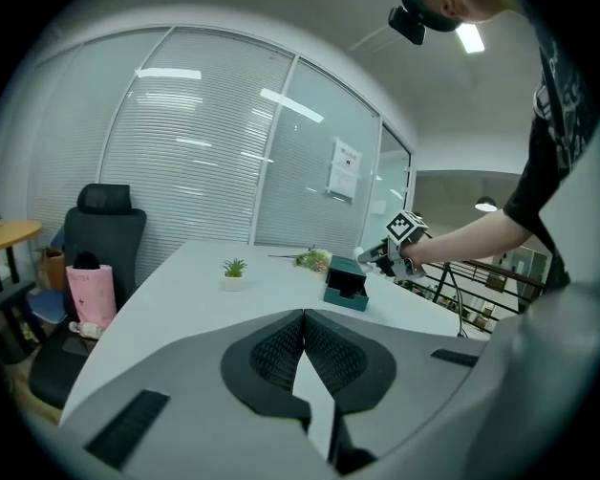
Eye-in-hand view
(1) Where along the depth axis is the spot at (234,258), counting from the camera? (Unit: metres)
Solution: Approximately 0.635 m.
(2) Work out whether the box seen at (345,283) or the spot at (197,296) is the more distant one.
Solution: The box seen at (345,283), by depth.
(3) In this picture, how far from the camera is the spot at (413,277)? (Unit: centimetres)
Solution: That's 29.8 cm.
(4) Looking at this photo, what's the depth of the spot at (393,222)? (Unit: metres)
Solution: Approximately 0.322 m.
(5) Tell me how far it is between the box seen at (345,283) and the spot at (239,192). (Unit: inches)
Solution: Close to 31.9 in.
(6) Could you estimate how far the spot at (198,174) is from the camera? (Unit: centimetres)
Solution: The spot at (198,174) sits about 72.7 cm away.
